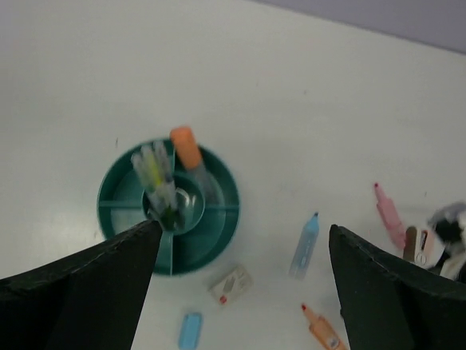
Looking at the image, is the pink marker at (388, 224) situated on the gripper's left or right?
right
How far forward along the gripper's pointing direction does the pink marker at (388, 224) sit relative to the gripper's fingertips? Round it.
0.21 m
